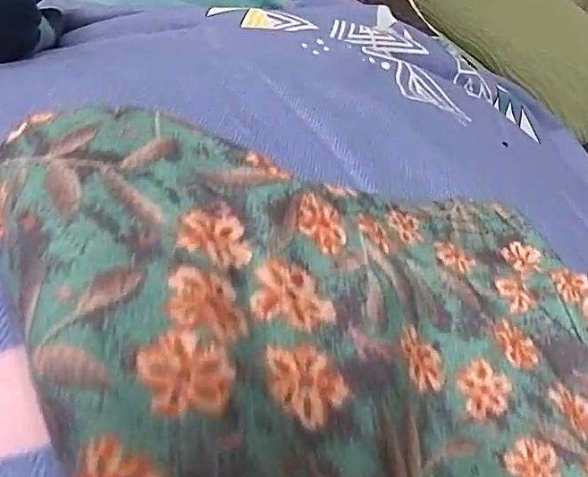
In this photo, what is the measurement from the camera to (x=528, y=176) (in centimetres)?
39.2

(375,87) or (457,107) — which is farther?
(457,107)

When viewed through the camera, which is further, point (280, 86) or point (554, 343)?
point (280, 86)

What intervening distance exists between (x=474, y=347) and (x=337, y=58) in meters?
0.279

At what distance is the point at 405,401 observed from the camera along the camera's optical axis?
12.5 cm

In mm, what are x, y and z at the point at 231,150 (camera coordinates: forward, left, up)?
(155, 18, 25)

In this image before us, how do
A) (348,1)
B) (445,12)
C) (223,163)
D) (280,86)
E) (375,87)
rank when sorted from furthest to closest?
(445,12) > (348,1) > (375,87) > (280,86) > (223,163)

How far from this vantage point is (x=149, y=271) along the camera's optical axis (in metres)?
0.113

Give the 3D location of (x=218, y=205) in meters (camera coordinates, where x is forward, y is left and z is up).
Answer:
(0.137, 0.019, 0.009)

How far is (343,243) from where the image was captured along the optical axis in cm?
15.3

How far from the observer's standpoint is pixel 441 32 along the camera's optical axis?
1.168 meters

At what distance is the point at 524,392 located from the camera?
14.5 cm

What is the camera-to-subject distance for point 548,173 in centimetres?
45.1

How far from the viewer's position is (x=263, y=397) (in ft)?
0.342

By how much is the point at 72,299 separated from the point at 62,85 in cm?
17.2

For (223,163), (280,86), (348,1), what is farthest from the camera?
(348,1)

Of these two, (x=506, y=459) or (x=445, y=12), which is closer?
(x=506, y=459)

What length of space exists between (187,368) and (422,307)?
3.14 inches

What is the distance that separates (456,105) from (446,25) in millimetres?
821

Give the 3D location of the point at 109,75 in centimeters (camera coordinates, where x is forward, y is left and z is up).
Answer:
(25.7, 9.1, 8.5)

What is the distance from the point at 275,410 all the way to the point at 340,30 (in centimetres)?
39.3

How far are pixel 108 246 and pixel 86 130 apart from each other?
4.1cm

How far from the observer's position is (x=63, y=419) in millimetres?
88
